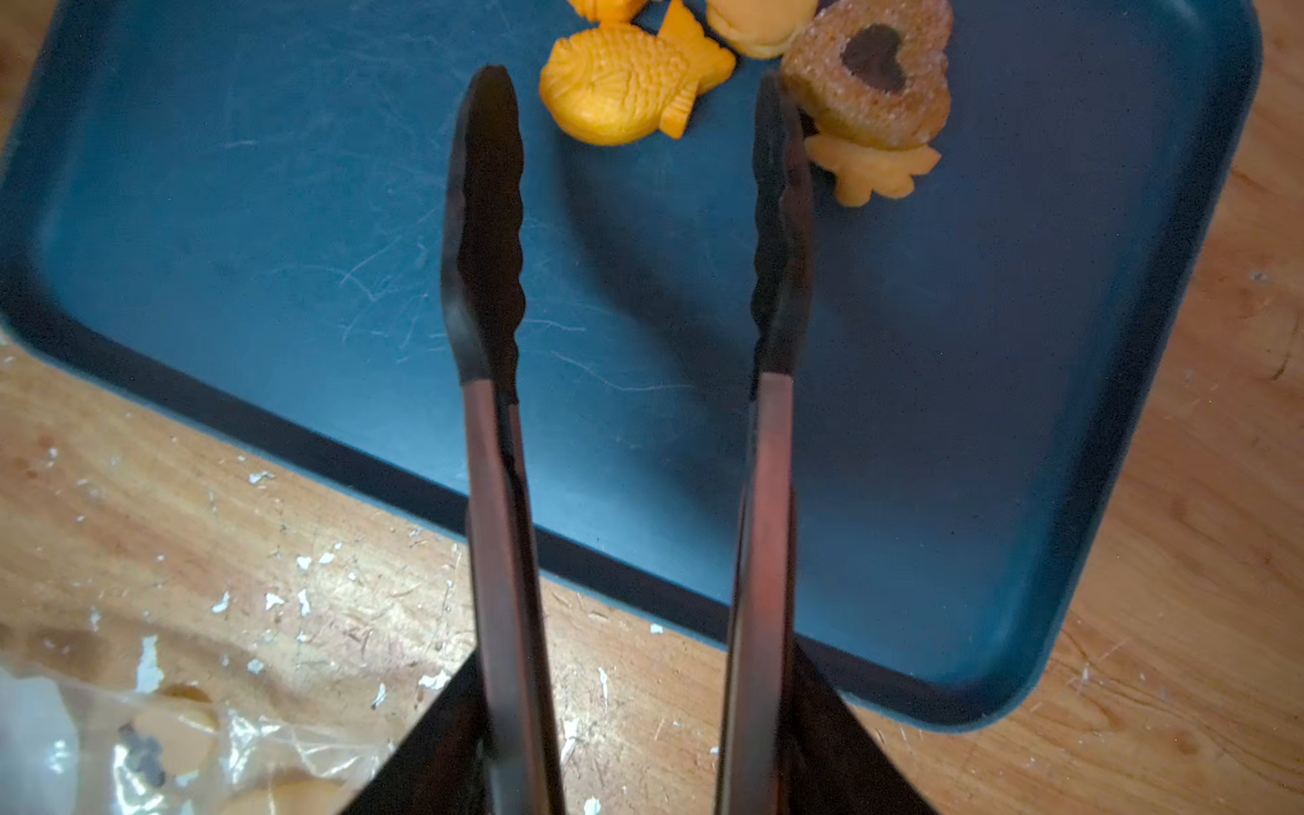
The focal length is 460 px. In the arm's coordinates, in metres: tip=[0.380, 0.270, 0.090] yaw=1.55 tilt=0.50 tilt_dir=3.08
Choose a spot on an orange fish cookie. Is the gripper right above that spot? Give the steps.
Orange fish cookie: pixel (622, 83)
Spot straight below the gripper: (636, 555)
Offset right in the picture: about -0.006 m
Offset up in the picture: about 0.144 m
Picture right, in the arm's axes = (cos(yaw), sin(yaw)) = (cos(1.55), sin(1.55)) = (0.021, 1.000)
Picture up, in the arm's axes = (-sin(yaw), cos(yaw)) = (-1.000, 0.021)
Move = offset right * picture right + offset up * picture up = -0.006 * (0.021, 1.000) + 0.144 * (-1.000, 0.021) = (-0.144, -0.003) m
Goal = tip + move = (0.380, 0.270) + (-0.144, -0.003) = (0.236, 0.267) m
Distance to move = sqrt((-0.144)^2 + (-0.003)^2) = 0.144 m
Lined up (within 0.02 m)? 0.144 >= 0.02, so no
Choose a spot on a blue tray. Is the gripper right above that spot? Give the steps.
Blue tray: pixel (224, 188)
Spot straight below the gripper: (636, 555)
Offset right in the picture: about -0.145 m
Offset up in the picture: about 0.119 m
Picture right, in the arm's axes = (cos(yaw), sin(yaw)) = (cos(1.55), sin(1.55)) = (0.021, 1.000)
Picture up, in the arm's axes = (-sin(yaw), cos(yaw)) = (-1.000, 0.021)
Move = offset right * picture right + offset up * picture up = -0.145 * (0.021, 1.000) + 0.119 * (-1.000, 0.021) = (-0.122, -0.143) m
Goal = tip + move = (0.380, 0.270) + (-0.122, -0.143) = (0.258, 0.127) m
Distance to move = sqrt((-0.122)^2 + (-0.143)^2) = 0.188 m
Lined up (within 0.02 m)? 0.188 >= 0.02, so no
